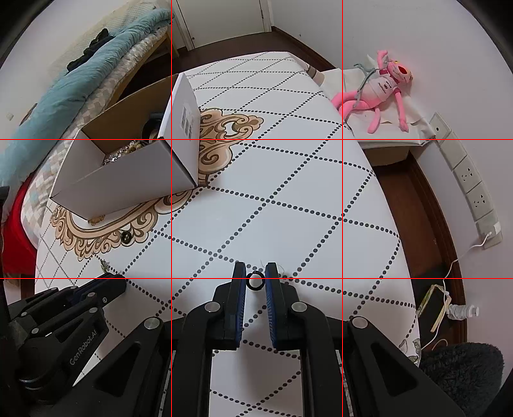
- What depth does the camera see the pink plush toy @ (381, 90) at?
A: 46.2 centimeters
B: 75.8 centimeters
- A
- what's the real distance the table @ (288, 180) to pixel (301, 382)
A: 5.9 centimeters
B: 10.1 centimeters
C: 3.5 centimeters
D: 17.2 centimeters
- D
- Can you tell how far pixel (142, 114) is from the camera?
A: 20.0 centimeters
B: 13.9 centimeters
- A
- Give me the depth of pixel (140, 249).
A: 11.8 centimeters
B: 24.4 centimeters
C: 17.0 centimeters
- C
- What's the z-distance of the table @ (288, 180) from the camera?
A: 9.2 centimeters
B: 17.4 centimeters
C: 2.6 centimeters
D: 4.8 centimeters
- B
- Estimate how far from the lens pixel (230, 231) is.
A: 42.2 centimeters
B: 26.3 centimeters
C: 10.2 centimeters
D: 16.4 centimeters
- D
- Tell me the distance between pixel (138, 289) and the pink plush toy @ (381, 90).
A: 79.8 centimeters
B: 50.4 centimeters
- A
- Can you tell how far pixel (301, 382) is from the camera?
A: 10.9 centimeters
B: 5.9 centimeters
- A
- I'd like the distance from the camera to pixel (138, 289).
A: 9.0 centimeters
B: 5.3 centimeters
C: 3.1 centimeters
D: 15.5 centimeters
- D
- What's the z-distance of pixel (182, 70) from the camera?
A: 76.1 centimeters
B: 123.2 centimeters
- B
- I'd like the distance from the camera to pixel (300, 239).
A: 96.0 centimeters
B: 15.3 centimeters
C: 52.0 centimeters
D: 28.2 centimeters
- B
